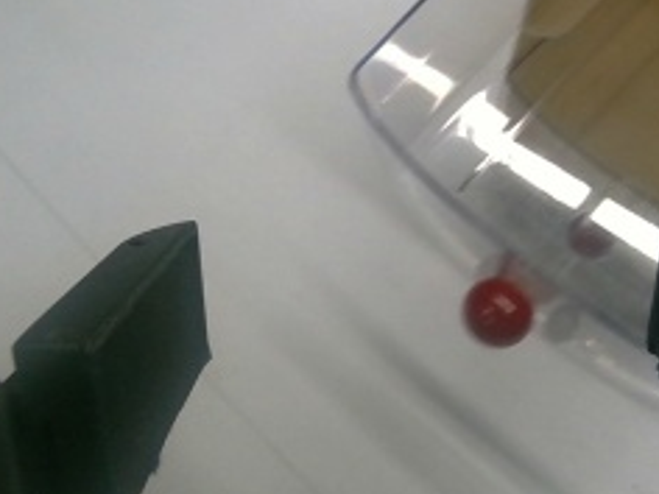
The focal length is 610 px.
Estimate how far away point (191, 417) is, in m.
0.258
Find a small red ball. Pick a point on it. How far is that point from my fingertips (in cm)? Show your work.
Where the fingertips would meet: at (421, 258), depth ≈ 11.2 cm
Small red ball: at (498, 313), depth ≈ 14.3 cm
Ahead = object depth − fingertip depth = 14.3 − 11.2 = 3.1 cm
Right of the fingertips ≈ 2.1 cm
Down from the fingertips ≈ 1.5 cm
Straight-line distance = √(ahead² + right² + down²) = √(3.1² + 2.1² + 1.5²) = 4.0 cm
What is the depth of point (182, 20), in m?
0.363
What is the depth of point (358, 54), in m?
0.345
